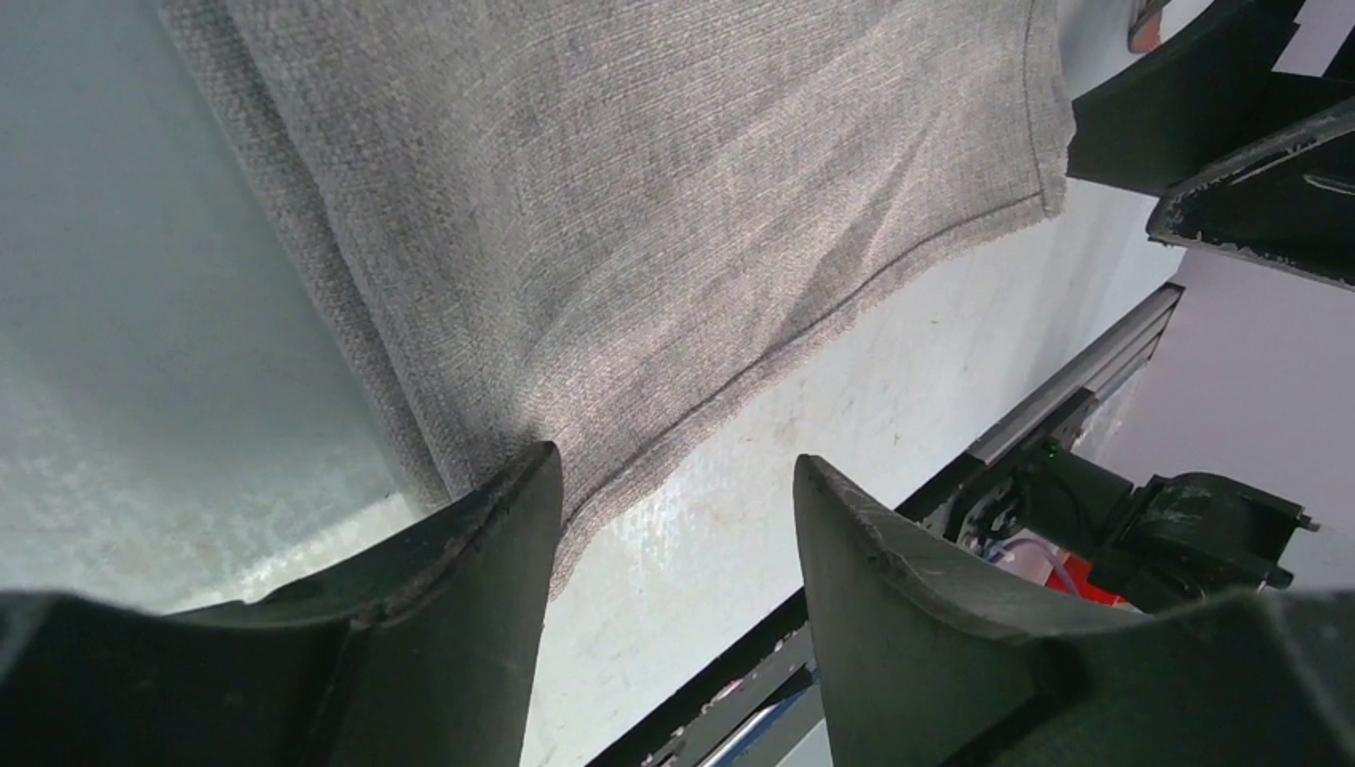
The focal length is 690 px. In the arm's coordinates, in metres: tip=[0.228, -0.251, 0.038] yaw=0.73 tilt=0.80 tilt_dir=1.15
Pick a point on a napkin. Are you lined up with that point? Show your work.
Napkin: at (639, 210)
Spot straight below the gripper: (605, 420)
Offset right in the image ≈ 0.014 m
Offset up in the image ≈ 0.048 m
Image right, in the arm's axes = (cos(yaw), sin(yaw)) = (cos(0.73), sin(0.73)) = (0.745, 0.667)
Image up, in the arm's axes = (-sin(yaw), cos(yaw)) = (-0.667, 0.745)
Move = offset right * image right + offset up * image up = 0.014 * (0.745, 0.667) + 0.048 * (-0.667, 0.745) = (-0.022, 0.045) m
New position = tip + move = (0.228, -0.251) + (-0.022, 0.045) = (0.206, -0.206) m
Distance to move = sqrt((-0.022)^2 + 0.045^2) = 0.050 m
Lined up (within 0.02 m)? 0.050 >= 0.02, so no
